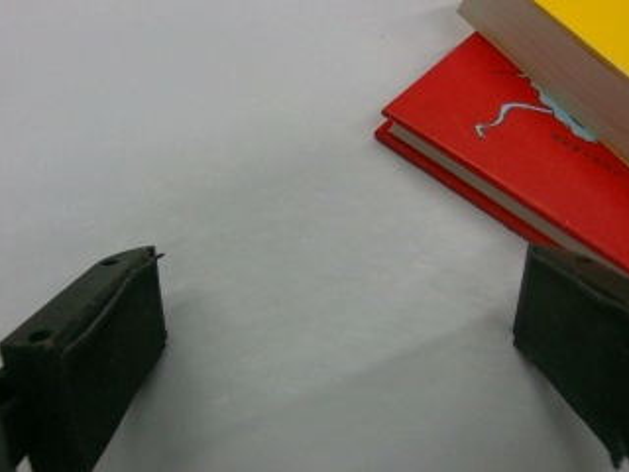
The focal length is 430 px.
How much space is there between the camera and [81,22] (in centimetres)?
15.2

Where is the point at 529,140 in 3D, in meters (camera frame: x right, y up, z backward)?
(0.057, 0.025, -0.114)

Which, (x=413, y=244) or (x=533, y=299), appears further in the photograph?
(x=413, y=244)

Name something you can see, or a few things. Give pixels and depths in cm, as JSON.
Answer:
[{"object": "red book", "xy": [578, 168], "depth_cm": 11.0}]

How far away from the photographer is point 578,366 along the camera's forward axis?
72 millimetres

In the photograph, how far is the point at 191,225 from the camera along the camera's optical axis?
0.114 m

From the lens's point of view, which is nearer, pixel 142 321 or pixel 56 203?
pixel 142 321

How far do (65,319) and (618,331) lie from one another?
81 millimetres

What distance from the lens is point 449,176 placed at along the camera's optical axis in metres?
0.119

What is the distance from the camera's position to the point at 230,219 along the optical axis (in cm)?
11.5

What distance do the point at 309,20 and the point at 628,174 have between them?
0.112 metres

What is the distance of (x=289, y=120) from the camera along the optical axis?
13.2 cm

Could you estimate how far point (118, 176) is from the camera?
0.396 ft

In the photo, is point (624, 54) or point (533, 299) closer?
point (533, 299)

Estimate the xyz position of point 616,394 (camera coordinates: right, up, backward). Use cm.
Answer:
(4.5, -2.4, -6.5)

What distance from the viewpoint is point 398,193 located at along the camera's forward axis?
0.391 ft

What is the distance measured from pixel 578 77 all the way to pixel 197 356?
119mm

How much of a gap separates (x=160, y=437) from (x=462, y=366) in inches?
2.67
